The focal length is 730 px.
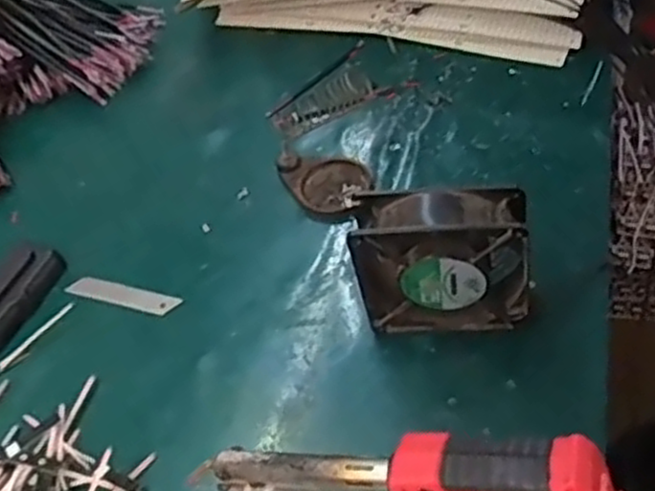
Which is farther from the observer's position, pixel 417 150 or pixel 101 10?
pixel 101 10

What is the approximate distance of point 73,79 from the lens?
0.809m

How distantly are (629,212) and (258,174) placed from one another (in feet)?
1.734

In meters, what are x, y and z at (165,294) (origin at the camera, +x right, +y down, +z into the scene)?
(-0.132, 0.039, 0.634)

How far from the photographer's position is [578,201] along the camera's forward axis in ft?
2.010

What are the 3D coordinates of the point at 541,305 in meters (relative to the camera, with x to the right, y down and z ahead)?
(0.164, 0.047, 0.551)

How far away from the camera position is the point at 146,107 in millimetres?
795

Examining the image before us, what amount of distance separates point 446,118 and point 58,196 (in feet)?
1.232

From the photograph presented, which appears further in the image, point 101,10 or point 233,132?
point 101,10

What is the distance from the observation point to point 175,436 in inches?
21.60

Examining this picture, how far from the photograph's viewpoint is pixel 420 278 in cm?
51.0

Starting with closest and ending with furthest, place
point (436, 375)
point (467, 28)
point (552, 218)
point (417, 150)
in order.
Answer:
point (436, 375), point (552, 218), point (417, 150), point (467, 28)

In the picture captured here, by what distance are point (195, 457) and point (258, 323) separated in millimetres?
108

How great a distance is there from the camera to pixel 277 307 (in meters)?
0.599

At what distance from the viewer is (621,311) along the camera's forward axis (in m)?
0.980

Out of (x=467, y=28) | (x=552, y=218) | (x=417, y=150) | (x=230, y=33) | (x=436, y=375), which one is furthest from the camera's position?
(x=230, y=33)

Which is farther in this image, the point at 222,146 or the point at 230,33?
the point at 230,33

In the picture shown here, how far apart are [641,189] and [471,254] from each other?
1.876ft

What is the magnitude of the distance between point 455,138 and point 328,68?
0.591ft

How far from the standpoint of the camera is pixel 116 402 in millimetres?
572

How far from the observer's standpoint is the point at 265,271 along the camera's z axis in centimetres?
62.5

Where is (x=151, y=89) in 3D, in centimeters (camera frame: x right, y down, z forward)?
(-18.8, -17.0, 81.4)

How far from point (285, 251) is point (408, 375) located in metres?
0.160
